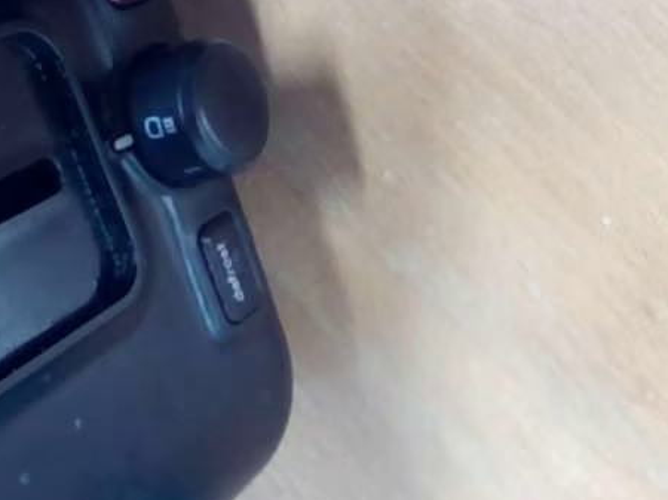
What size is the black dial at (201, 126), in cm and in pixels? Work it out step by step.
Actual size ≈ 3.2 cm
Edge pixels: (187, 44), (210, 177)
Size in pixels = √((210 - 187)² + (177 - 44)²) = 135 px
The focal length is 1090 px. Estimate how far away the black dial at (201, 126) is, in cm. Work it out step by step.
Depth = focal length × actual size / size in pixels = 1090 × 3.2 / 135 = 25.8 cm
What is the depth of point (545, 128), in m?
0.28
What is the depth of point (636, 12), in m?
0.26
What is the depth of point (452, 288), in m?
0.32
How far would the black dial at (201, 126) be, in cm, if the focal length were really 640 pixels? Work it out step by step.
Depth = focal length × actual size / size in pixels = 640 × 3.2 / 135 = 15.2 cm
